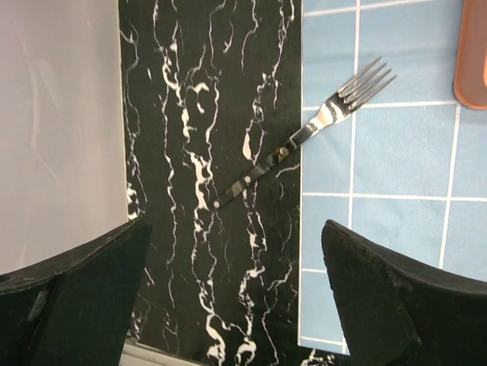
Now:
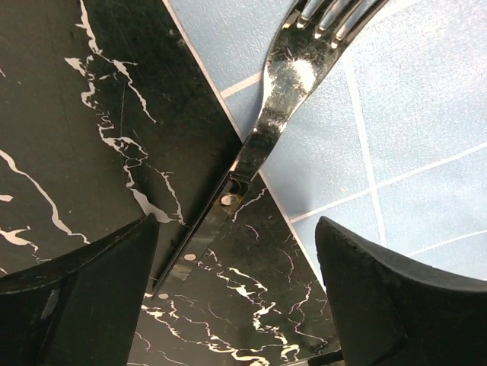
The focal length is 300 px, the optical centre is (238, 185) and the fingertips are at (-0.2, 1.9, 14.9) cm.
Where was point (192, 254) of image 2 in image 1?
[249, 177]
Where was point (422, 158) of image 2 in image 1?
[379, 189]
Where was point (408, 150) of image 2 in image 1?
[373, 179]
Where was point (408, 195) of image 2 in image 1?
[368, 210]
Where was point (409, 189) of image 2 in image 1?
[369, 206]
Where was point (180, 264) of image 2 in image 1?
[240, 181]
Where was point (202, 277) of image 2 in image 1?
[239, 210]
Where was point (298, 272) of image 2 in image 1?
[290, 244]
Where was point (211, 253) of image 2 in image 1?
[254, 193]
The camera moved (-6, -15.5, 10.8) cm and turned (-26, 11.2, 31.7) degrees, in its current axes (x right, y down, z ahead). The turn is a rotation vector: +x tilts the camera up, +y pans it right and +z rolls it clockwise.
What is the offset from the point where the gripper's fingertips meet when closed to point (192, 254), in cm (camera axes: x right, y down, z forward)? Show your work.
In image 1: (249, 177)
Lens distortion: small
Without the rotation = (249, 177) rotated by (26, -11.2, -31.7) degrees = (142, 47)
Parallax in y = 47 - 254 = -207 px
Pixels from centre = 47 - 185 = -138 px
Depth = (focal length · move down - pixels from centre · move ahead) / parallax = (300 · (-15.5) - (-138) · 10.8) / (-207) = (-4650 - (-1490.4)) / (-207) = -3159.6 / (-207) = 15.3 cm
Right of the camera = (x - centre x) · depth / focal length = (192 - 238) · 15.3 / 300 = -2.3 cm
Down from the camera = (y - centre y) · depth / focal length = (254 - 185) · 15.3 / 300 = 3.5 cm
From the fingertips = (right, down, depth) - fingertips = (-2.3, 3.5, 15.3) - (-0.2, 1.9, 14.9) = (-2.1, 1.6, 0.4) cm
Between the fingers? maybe
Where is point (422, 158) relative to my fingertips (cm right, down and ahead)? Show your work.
In image 1: (379, 189)
Lens distortion: small
Without the rotation = (379, 189) rotated by (26, -11.2, -31.7) degrees = (271, -14)
Parallax in y = -14 - 158 = -172 px
Pixels from centre = -14 - 185 = -199 px
Depth = (focal length · move down - pixels from centre · move ahead) / parallax = (300 · (-15.5) - (-199) · 10.8) / (-172) = (-4650 - (-2149.2)) / (-172) = -2500.8 / (-172) = 14.5 cm
Right of the camera ≈ 9.1 cm
Down from the camera ≈ -1.3 cm
From the fingertips = (right, down, depth) - fingertips = (9.1, -1.3, 14.5) - (-0.2, 1.9, 14.9) = (9.3, -3.2, -0.4) cm
Between the fingers? no
